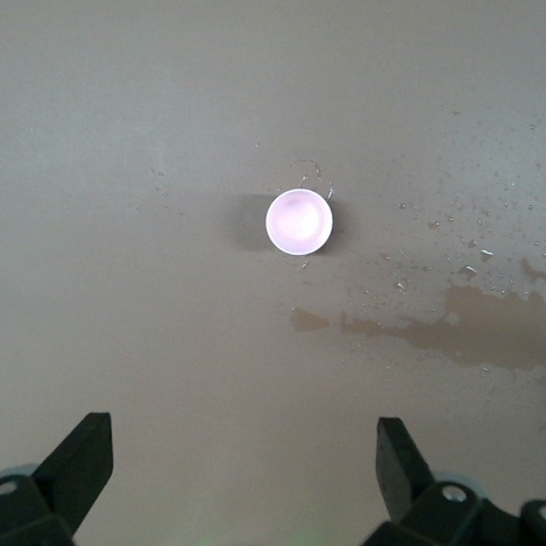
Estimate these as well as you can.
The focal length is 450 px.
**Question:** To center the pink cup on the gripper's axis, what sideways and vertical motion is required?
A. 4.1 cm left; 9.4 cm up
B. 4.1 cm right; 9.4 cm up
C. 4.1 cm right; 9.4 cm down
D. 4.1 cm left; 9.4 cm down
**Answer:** B

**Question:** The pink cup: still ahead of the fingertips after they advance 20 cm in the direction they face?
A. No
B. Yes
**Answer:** B

